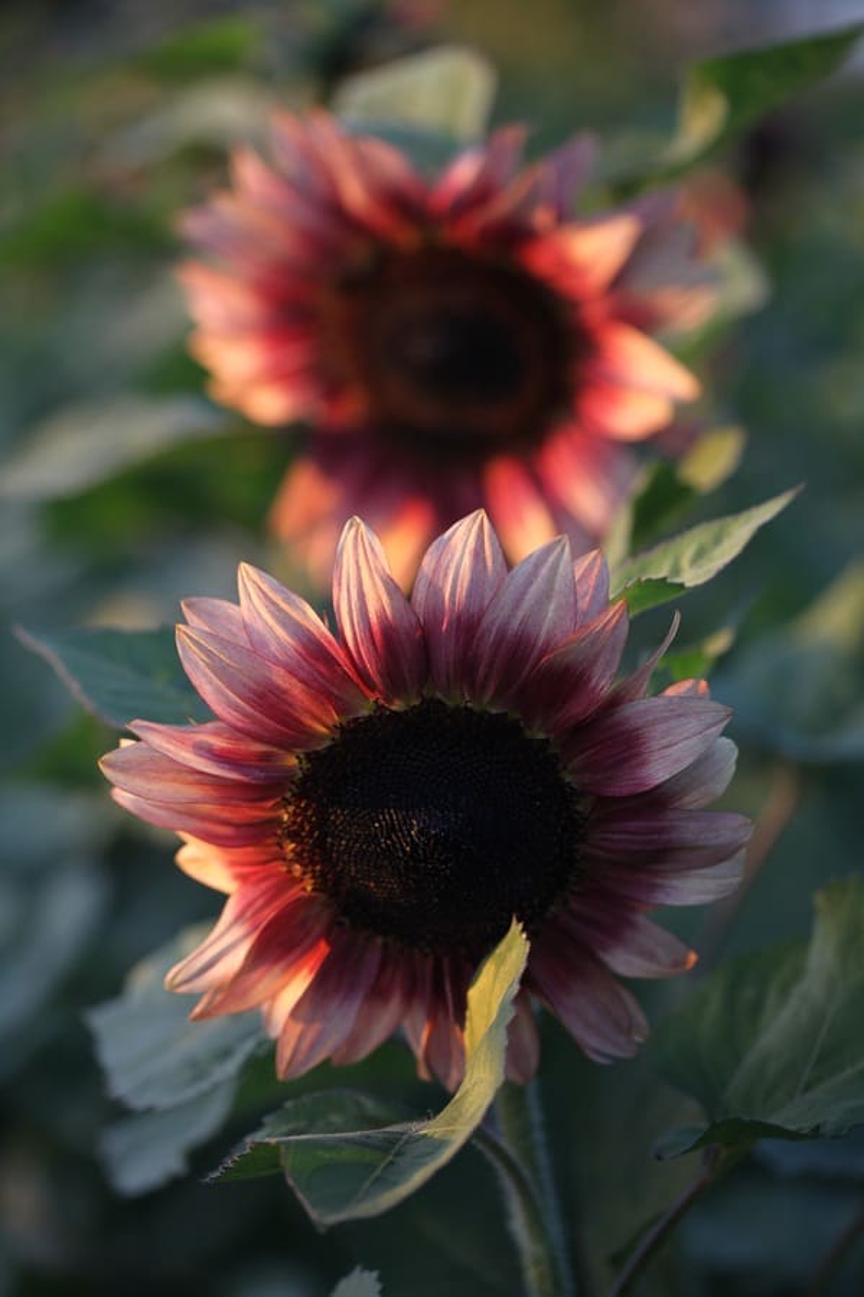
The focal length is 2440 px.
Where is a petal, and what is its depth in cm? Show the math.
Location: (456, 596)
Endpoints: (439, 691), (478, 509)
Size in pixels = √((478 - 439)² + (691 - 509)²) = 186 px
Actual size ≈ 3.8 cm
Depth = focal length · actual size / size in pixels = 2440 · 3.8 / 186 = 49.8 cm
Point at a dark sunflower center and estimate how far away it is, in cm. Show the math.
Location: (436, 827)
Endpoints: (283, 810), (580, 841)
Size in pixels = √((580 - 283)² + (841 - 810)²) = 299 px
Actual size ≈ 6.3 cm
Depth = focal length · actual size / size in pixels = 2440 · 6.3 / 299 = 51.4 cm
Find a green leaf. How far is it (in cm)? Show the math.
Location: (387, 1150)
Endpoints: (297, 1193), (525, 960)
Size in pixels = √((525 - 297)² + (1193 - 960)²) = 326 px
Actual size ≈ 6.2 cm
Depth = focal length · actual size / size in pixels = 2440 · 6.2 / 326 = 46.4 cm
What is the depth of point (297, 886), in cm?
51.9
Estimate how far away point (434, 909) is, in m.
0.514
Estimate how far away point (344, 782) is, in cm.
52.2
